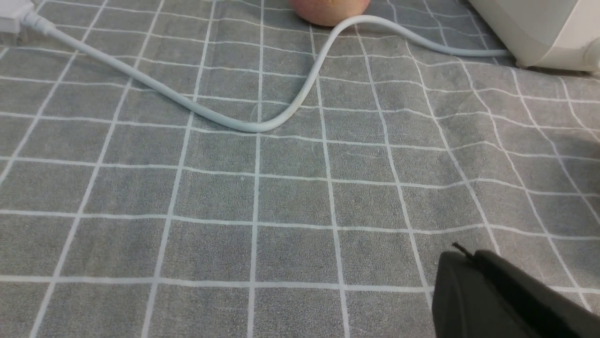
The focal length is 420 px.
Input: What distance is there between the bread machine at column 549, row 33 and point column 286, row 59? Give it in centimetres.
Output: Around 23.7 cm
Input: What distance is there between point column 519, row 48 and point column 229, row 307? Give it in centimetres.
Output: Around 36.7 cm
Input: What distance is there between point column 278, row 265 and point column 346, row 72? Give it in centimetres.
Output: Around 20.4 cm
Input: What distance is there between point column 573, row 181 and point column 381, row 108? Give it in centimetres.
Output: Around 15.5 cm
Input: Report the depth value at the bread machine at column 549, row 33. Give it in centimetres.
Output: Around 38.0 cm
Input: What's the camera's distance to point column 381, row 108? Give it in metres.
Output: Around 0.345 m
